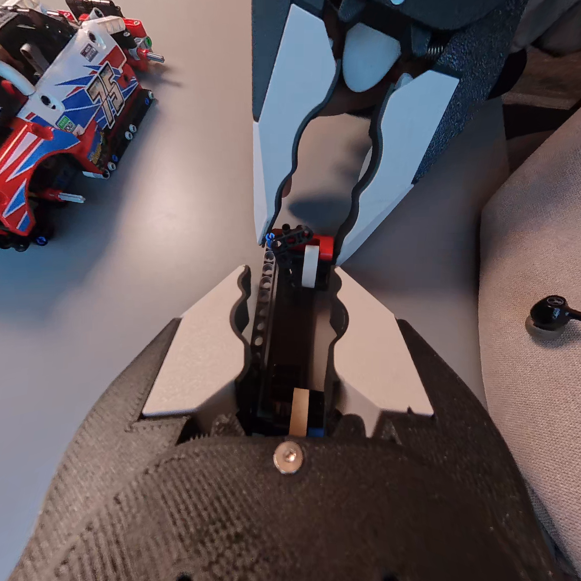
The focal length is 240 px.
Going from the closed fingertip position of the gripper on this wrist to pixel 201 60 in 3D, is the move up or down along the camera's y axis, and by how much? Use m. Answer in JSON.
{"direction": "up", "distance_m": 0.205}

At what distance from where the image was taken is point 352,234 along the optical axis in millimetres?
136

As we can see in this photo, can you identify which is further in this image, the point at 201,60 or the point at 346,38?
the point at 201,60

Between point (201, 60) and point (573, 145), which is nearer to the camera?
point (573, 145)

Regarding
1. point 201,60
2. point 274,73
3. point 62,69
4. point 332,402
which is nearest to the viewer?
point 332,402

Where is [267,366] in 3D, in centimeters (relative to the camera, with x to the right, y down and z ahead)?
(-1.3, 4.2, 13.6)

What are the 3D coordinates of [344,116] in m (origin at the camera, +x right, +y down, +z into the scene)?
(0.046, -0.149, 0.208)

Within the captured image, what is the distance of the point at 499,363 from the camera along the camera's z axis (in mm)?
125

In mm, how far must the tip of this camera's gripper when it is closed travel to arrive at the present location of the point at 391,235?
78

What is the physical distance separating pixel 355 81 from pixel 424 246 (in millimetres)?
106

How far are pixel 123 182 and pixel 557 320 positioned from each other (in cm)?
27.1

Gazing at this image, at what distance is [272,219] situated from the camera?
13.5cm

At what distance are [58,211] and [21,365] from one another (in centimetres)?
10.9

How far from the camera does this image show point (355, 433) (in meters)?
0.057

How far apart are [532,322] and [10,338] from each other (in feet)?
0.944

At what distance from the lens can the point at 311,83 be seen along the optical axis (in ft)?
0.337

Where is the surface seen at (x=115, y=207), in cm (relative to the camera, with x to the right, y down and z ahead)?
(-12.9, -6.1, 18.0)

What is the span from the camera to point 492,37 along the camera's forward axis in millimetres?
92

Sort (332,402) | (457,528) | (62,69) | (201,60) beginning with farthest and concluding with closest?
(201,60) > (62,69) > (332,402) > (457,528)

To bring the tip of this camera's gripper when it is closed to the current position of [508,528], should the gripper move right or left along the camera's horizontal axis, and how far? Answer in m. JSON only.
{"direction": "right", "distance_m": 0.040}

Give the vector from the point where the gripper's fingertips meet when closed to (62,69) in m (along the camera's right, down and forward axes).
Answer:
(-0.149, -0.130, 0.006)

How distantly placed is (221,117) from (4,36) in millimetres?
124

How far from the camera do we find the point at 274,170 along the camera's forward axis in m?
0.122

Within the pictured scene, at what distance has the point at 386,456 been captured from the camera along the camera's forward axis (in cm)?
5.1

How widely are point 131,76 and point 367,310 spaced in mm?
264

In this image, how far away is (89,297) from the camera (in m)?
0.158

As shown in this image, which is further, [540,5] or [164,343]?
[540,5]
